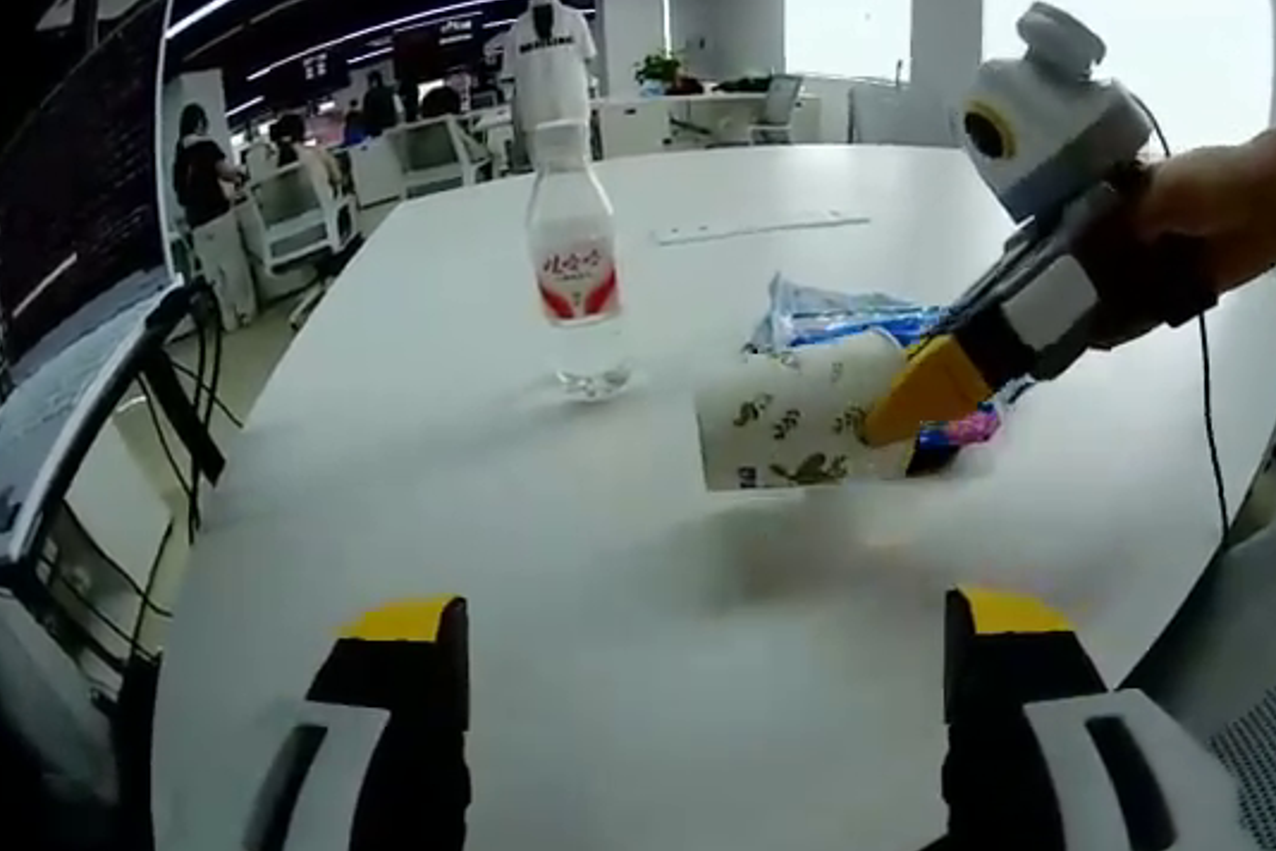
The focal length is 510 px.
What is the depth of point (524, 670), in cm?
17.8
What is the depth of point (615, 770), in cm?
14.4
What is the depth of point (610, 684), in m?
0.176
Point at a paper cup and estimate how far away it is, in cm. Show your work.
Position in the image: (782, 419)
Edges: (797, 349), (808, 484)
Apparent span = √((808 - 797)² + (484 - 349)²) = 135 px
Actual span ≈ 5.3 cm
Depth = focal length · actual span / apparent span = 510 · 5.3 / 135 = 20.0 cm
